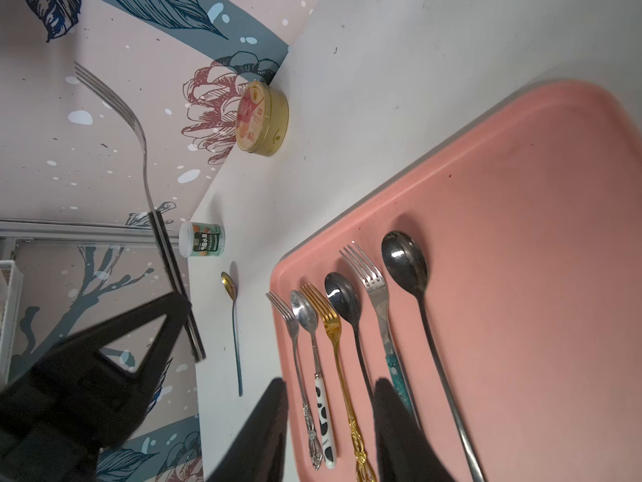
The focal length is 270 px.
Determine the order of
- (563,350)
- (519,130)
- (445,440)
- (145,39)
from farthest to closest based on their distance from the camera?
(145,39)
(445,440)
(519,130)
(563,350)

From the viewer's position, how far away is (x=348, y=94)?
0.315 m

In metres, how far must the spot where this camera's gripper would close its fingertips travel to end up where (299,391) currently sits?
0.295

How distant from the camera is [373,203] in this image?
0.268m

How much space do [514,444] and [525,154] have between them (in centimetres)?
18.2

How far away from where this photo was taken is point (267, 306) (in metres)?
0.431

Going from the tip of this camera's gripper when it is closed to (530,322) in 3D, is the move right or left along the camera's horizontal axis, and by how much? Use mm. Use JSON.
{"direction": "right", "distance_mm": 134}

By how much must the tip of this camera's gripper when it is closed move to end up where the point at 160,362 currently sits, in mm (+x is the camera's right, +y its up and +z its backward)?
(-114, -28, -95)

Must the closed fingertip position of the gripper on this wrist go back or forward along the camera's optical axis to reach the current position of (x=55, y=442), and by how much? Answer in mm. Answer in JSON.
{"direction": "forward", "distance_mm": 48}

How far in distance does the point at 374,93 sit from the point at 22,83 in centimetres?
51.9

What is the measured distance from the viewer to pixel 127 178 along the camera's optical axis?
2.007ft

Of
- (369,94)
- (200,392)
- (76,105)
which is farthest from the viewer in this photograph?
(200,392)

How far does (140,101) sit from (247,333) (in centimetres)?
41.7

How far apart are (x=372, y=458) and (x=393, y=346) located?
112mm

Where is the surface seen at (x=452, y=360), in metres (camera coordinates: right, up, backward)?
(0.104, -0.087, -0.210)

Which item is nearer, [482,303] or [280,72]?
[482,303]

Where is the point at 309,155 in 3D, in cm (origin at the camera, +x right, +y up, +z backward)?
(-1.5, 10.8, -36.6)

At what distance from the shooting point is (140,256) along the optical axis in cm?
78.1

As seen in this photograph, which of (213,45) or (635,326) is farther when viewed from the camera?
(213,45)

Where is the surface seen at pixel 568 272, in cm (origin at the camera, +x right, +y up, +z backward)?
(15.1, -1.8, -16.1)

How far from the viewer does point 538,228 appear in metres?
0.173

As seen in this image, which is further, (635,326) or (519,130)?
(519,130)

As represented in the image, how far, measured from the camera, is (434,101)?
23.3cm

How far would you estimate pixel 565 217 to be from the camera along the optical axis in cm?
16.3

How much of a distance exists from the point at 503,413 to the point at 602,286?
9.9cm

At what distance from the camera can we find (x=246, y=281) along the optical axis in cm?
49.2

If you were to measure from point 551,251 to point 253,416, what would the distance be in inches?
7.58
